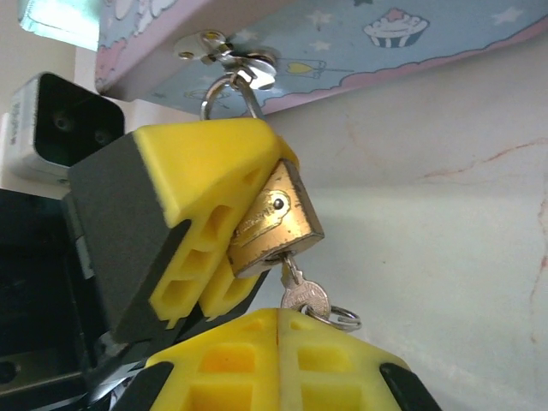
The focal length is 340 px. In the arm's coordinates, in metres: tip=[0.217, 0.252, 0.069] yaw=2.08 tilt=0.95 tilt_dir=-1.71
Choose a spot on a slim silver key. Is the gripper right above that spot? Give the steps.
Slim silver key: at (301, 293)
Going straight down, the gripper lands at: (387, 295)
Gap right in the picture: about 0.001 m
Gap up in the picture: about 0.008 m
Picture right, in the arm's axes = (cos(yaw), sin(yaw)) = (cos(2.08), sin(2.08)) = (-0.487, 0.873)
Picture up, in the arm's axes = (-sin(yaw), cos(yaw)) = (-0.873, -0.487)
Move = gap right * picture right + gap up * picture up = 0.001 * (-0.487, 0.873) + 0.008 * (-0.873, -0.487) = (-0.007, -0.003) m
Goal = tip + move = (0.217, 0.252) + (-0.007, -0.003) = (0.210, 0.249) m
Distance to move = sqrt((-0.007)^2 + (-0.003)^2) = 0.008 m
Lined up (within 0.02 m)? 0.008 < 0.02, so yes
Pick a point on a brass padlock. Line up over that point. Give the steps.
Brass padlock: at (280, 224)
Going straight down, the gripper lands at: (387, 295)
Gap right in the picture: about 0.002 m
Gap up in the picture: about 0.029 m
Picture right, in the arm's axes = (cos(yaw), sin(yaw)) = (cos(2.08), sin(2.08)) = (-0.487, 0.873)
Picture up, in the arm's axes = (-sin(yaw), cos(yaw)) = (-0.873, -0.487)
Move = gap right * picture right + gap up * picture up = 0.002 * (-0.487, 0.873) + 0.029 * (-0.873, -0.487) = (-0.026, -0.012) m
Goal = tip + move = (0.217, 0.252) + (-0.026, -0.012) = (0.191, 0.240) m
Distance to move = sqrt((-0.026)^2 + (-0.012)^2) = 0.029 m
Lined up before moving (within 0.02 m)? 0.029 >= 0.02, so no
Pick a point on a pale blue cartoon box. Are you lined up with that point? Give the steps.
Pale blue cartoon box: at (339, 46)
Going straight down, the gripper lands at: (387, 295)
Gap right in the picture: about 0.006 m (measured in the arm's xy plane; from this camera angle, the point appears left of the landing spot)
Gap up in the picture: about 0.086 m
Picture right, in the arm's axes = (cos(yaw), sin(yaw)) = (cos(2.08), sin(2.08)) = (-0.487, 0.873)
Picture up, in the arm's axes = (-sin(yaw), cos(yaw)) = (-0.873, -0.487)
Move = gap right * picture right + gap up * picture up = 0.006 * (-0.487, 0.873) + 0.086 * (-0.873, -0.487) = (-0.078, -0.037) m
Goal = tip + move = (0.217, 0.252) + (-0.078, -0.037) = (0.139, 0.215) m
Distance to move = sqrt((-0.078)^2 + (-0.037)^2) = 0.086 m
Lined up (within 0.02 m)? 0.086 >= 0.02, so no
